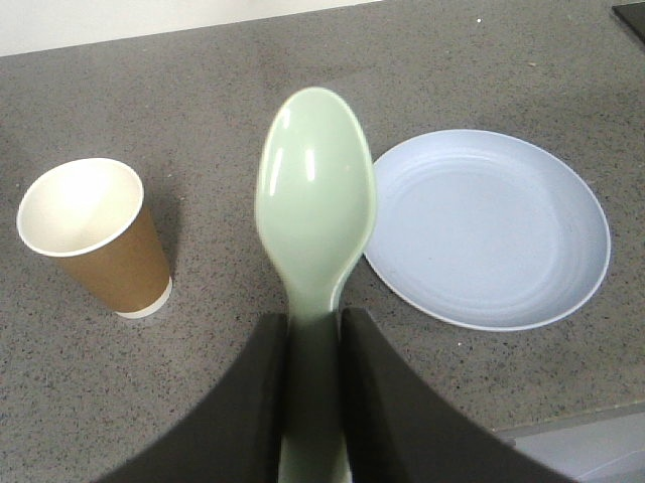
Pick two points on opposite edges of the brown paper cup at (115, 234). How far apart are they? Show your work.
Real size ≈ 12.8 cm
Edge pixels: (40, 178), (170, 275)
Size in pixels = √((170 − 40)² + (275 − 178)²) = 162 px
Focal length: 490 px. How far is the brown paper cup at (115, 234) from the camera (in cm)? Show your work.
Depth = focal length × real size / size in pixels = 490 × 12.8 / 162 = 38.7 cm
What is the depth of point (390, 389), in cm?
8.2
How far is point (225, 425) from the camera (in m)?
0.07
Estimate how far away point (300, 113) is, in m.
0.14
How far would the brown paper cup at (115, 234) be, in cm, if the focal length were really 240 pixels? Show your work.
Depth = focal length × real size / size in pixels = 240 × 12.8 / 162 = 19.0 cm
